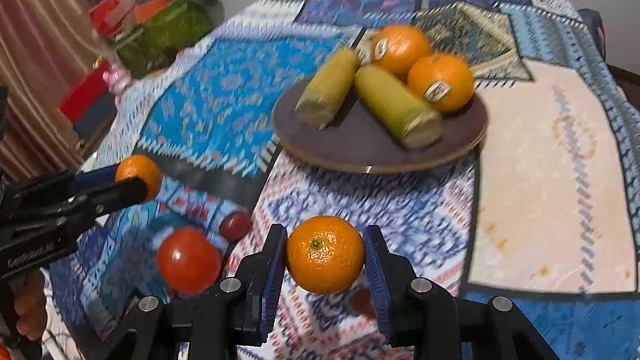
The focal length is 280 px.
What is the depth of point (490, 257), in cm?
14.9
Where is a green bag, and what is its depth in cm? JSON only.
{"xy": [161, 29], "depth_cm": 111.0}
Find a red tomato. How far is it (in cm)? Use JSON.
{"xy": [188, 260], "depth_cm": 16.8}
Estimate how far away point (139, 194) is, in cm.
14.9
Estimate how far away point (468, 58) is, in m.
0.288
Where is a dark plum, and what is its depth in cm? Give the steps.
Location: (236, 223)
Opposite edges: (225, 217), (246, 234)
Apparent size = sqrt((246 - 225)**2 + (234 - 217)**2) = 27 px
True size ~ 2.0 cm
Depth = focal length * true size / apparent size = 280 * 2.0 / 27 = 20.7 cm
